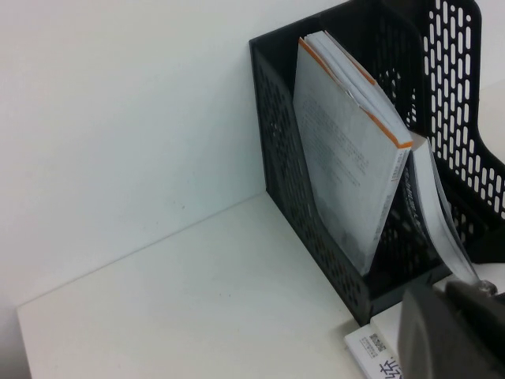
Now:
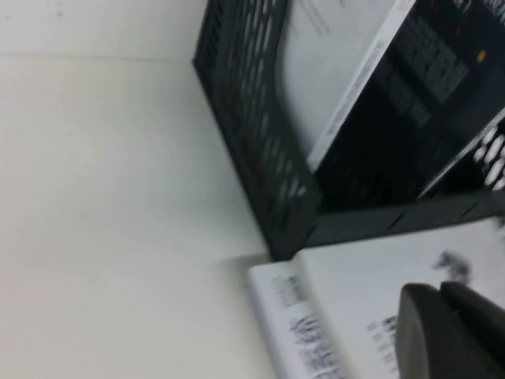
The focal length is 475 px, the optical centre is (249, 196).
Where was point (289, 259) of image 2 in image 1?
[368, 323]
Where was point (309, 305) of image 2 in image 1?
[387, 352]
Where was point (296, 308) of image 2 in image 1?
[379, 356]
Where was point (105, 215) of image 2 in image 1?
[247, 324]
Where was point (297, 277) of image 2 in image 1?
[376, 334]
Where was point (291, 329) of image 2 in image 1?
[380, 371]
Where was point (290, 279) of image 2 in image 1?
[373, 336]
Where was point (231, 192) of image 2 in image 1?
[319, 279]
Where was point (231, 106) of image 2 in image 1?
[300, 223]
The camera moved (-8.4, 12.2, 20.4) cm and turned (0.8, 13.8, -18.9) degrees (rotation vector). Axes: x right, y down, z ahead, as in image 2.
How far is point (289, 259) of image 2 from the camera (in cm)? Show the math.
Same point in image 1: (368, 323)
Lens distortion: small
Corrected for the turn = (368, 323) rotated by (-0.8, -13.8, 18.9) degrees = (206, 340)
Disparity in x = 206 - 289 = -83 px
Pixels from centre = 206 - 249 = -43 px
Depth = (focal length * move right - pixels from centre * move ahead) / disparity = (475 * (-8.4) - (-43) * 20.4) / (-83) = (-3990 - (-877.2)) / (-83) = -3112.8 / (-83) = 37.5 cm
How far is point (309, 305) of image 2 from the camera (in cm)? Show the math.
Same point in image 1: (387, 352)
Lens distortion: small
Corrected for the turn = (387, 352) rotated by (-0.8, -13.8, 18.9) degrees = (214, 372)
Disparity in x = 214 - 309 = -95 px
Pixels from centre = 214 - 249 = -35 px
Depth = (focal length * move right - pixels from centre * move ahead) / disparity = (475 * (-8.4) - (-35) * 20.4) / (-95) = (-3990 - (-714)) / (-95) = -3276 / (-95) = 34.5 cm
